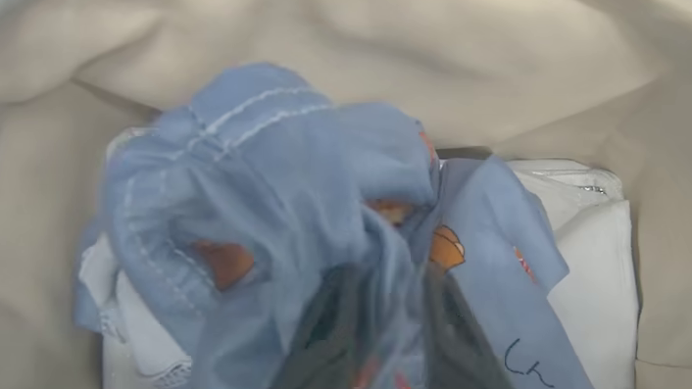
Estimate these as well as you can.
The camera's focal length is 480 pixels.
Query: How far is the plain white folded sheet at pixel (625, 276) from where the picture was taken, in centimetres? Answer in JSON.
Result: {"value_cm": 21.1}
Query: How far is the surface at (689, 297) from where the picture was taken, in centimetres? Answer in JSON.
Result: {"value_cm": 18.5}
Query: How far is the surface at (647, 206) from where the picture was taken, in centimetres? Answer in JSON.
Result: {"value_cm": 21.1}
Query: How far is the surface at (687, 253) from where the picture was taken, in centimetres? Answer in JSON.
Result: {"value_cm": 18.9}
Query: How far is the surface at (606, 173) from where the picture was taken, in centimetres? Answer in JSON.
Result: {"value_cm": 23.5}
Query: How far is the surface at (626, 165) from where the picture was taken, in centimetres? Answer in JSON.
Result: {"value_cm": 22.4}
